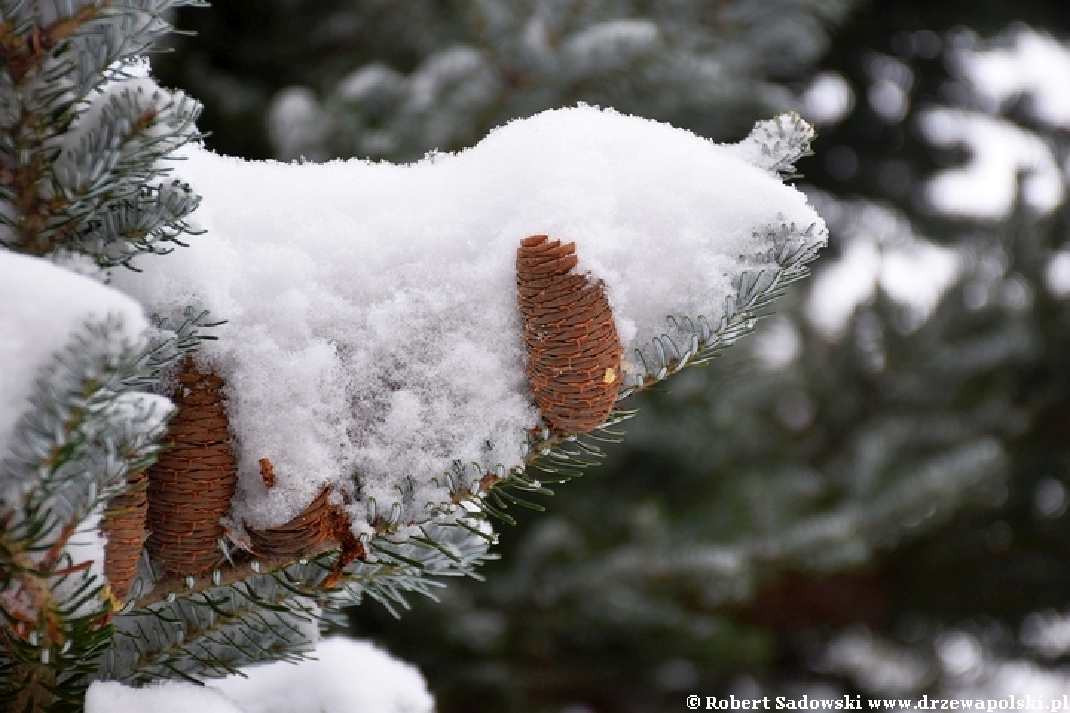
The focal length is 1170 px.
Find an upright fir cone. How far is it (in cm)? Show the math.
Location: (192, 479)
Opposite edges: (182, 574), (204, 373)
Size in pixels = sqrt((204 - 182)**2 + (574 - 373)**2) = 202 px
Physical size ~ 6.5 cm
Distance from the camera = focal length * physical size / size in pixels = 1170 * 6.5 / 202 = 37.6 cm
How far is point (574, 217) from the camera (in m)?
0.401
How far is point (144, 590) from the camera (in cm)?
38.3
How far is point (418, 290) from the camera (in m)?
0.404
